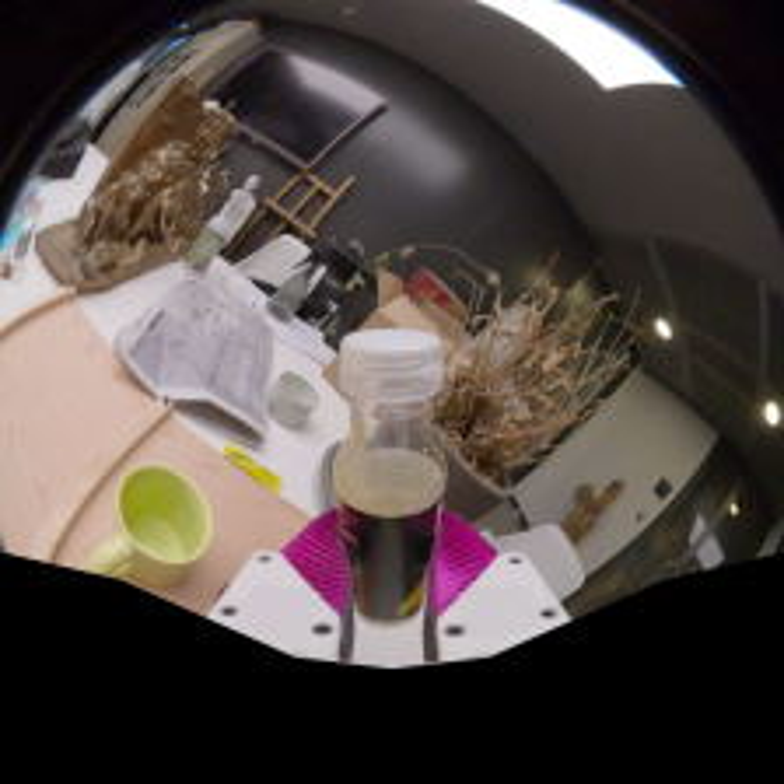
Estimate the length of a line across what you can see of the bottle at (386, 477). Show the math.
Real size ≈ 4.0 cm
Endpoints: (334, 477), (446, 477)
Size in the image = 446 − 334 = 112 px
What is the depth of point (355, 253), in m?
1.782
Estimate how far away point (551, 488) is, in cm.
345.8
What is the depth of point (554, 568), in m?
0.969
